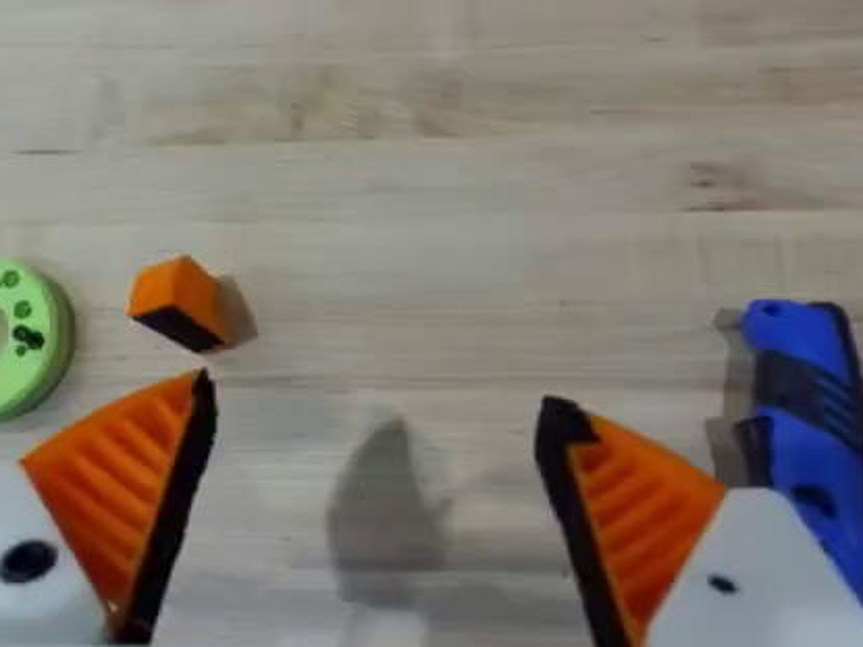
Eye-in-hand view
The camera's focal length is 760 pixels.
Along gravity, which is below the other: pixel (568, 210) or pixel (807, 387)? Pixel (568, 210)
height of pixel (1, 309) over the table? 20 millimetres
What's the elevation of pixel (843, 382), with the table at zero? 36 millimetres
